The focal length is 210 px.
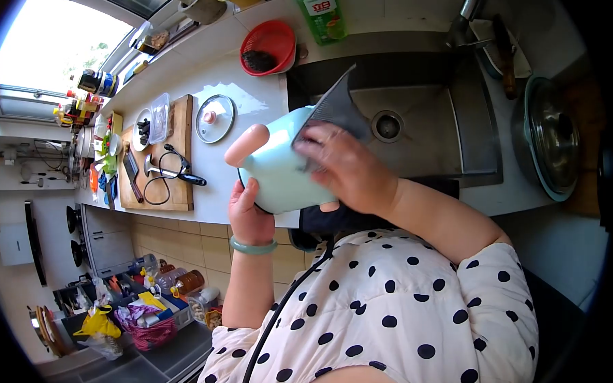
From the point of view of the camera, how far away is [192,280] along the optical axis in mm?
1505

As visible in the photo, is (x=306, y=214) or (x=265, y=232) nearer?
(x=265, y=232)

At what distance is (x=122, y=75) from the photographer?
566 mm

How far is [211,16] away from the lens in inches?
15.09

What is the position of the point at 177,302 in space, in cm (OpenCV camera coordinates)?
(-113.8, 102.2, 143.0)

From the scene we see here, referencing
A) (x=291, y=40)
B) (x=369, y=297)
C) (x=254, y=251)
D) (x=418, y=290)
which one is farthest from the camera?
(x=291, y=40)

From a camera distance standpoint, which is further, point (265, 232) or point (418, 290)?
point (265, 232)

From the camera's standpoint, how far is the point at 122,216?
5.963ft

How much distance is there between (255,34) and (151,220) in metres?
2.113

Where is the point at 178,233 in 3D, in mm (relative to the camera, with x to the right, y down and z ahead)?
(-1216, 417, 1710)

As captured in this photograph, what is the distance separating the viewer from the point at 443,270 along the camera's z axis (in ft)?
0.700

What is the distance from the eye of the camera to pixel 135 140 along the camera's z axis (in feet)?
2.145

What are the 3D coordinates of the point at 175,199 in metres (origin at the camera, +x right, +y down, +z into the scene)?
(-0.436, 0.032, 0.605)

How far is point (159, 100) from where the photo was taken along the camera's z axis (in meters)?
0.559

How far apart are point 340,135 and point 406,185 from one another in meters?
0.104

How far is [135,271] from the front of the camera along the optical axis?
5.346 feet

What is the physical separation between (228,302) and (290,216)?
10.13 inches

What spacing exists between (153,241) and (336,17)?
2.512m

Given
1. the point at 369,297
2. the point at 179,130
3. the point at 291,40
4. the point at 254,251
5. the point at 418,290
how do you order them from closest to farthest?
the point at 418,290, the point at 369,297, the point at 254,251, the point at 291,40, the point at 179,130

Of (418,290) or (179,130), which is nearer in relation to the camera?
(418,290)

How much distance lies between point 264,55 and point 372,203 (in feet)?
1.575

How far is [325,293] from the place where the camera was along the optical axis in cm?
27.4

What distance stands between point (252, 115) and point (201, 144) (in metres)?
0.207
